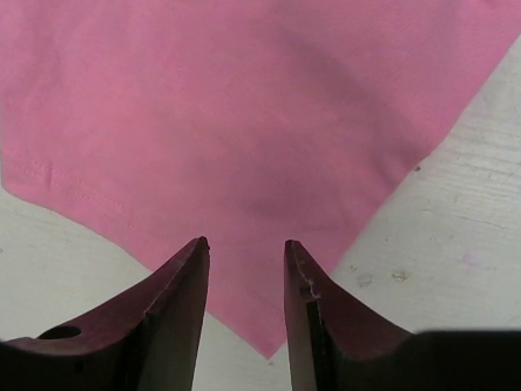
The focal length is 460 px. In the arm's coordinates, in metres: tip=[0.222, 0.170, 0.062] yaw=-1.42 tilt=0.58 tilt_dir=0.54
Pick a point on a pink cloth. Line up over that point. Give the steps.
Pink cloth: pixel (231, 76)
Spot straight below the gripper: (278, 200)
Offset right in the image ≈ -0.019 m
Offset up in the image ≈ 0.050 m
Image right, in the arm's axes = (cos(yaw), sin(yaw)) = (cos(-1.42), sin(-1.42)) = (0.150, -0.989)
Image up, in the arm's axes = (-sin(yaw), cos(yaw)) = (0.989, 0.150)
Move = offset right × image right + offset up × image up = -0.019 × (0.150, -0.989) + 0.050 × (0.989, 0.150) = (0.047, 0.026) m
Target = tip + move = (0.222, 0.170) + (0.047, 0.026) = (0.269, 0.196) m
Distance to move = √(0.047² + 0.026²) = 0.054 m
Lined up before the move (within 0.02 m)? 0.054 ≥ 0.02, so no
